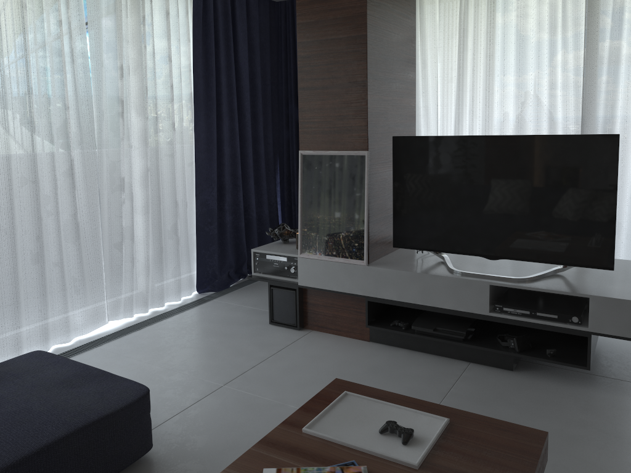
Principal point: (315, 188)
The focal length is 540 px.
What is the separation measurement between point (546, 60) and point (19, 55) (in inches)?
142

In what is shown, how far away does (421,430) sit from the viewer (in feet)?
5.92

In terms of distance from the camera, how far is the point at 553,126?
409cm

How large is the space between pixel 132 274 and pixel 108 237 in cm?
34

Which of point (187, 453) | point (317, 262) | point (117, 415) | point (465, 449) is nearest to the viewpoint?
point (465, 449)

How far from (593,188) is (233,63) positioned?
3.03m

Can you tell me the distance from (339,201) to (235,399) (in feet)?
4.31

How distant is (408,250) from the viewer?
3.73 m

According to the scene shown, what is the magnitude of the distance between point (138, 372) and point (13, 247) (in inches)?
40.8

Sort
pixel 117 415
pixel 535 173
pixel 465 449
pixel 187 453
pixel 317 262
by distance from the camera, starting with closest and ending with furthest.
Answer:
pixel 465 449 < pixel 117 415 < pixel 187 453 < pixel 535 173 < pixel 317 262

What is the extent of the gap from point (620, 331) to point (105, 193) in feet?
10.4

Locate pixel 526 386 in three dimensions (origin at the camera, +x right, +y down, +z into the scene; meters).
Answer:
(1.09, 1.03, 2.81)

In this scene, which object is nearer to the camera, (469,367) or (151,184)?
(469,367)

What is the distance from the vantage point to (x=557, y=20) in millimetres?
4046

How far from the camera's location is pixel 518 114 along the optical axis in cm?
421

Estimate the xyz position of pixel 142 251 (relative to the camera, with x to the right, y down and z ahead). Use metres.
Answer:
(-1.27, 0.47, 3.99)

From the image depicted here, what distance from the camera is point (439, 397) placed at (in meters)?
2.72

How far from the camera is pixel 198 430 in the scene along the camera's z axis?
2463 mm

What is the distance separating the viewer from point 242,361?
3.18 m

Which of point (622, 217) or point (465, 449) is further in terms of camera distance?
point (622, 217)

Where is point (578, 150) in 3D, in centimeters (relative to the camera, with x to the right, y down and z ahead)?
(137, -19, 283)

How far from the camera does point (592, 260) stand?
286cm

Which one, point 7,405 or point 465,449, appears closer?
point 465,449
